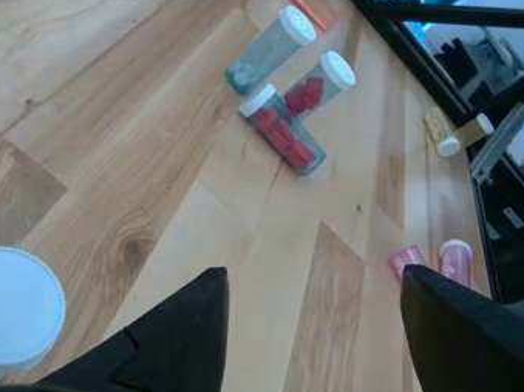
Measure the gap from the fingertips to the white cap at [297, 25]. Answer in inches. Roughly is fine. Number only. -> 9
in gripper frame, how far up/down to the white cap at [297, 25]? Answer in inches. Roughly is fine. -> up: 2
